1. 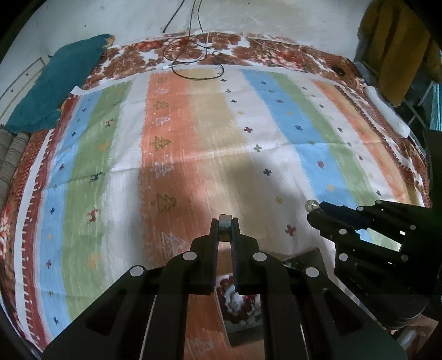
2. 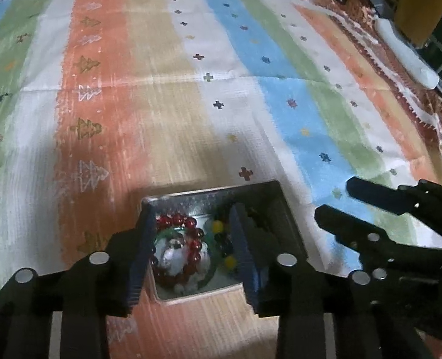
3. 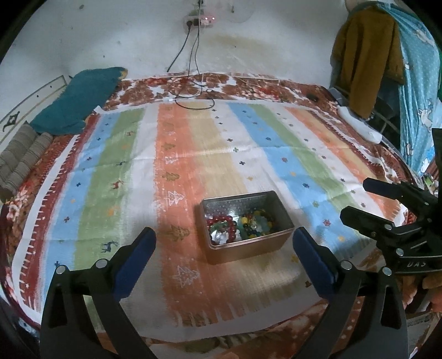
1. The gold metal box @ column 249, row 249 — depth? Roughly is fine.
0.25 m
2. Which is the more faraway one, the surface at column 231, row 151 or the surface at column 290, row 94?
the surface at column 290, row 94
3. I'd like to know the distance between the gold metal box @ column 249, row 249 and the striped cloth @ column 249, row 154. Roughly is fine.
0.30 m
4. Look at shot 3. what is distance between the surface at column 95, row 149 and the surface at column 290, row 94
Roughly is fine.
1.13 m
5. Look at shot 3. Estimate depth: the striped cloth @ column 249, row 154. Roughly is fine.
0.49 m
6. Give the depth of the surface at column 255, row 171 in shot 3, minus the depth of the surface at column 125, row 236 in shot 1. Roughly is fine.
0.22 m
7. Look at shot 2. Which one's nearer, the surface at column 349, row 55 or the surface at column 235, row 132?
the surface at column 235, row 132
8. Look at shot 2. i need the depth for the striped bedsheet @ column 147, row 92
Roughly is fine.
0.34 m
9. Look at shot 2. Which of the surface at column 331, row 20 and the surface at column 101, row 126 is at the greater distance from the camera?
the surface at column 331, row 20
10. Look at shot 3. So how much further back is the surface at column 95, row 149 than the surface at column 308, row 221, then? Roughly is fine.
0.10 m
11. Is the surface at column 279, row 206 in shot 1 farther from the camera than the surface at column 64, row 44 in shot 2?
no
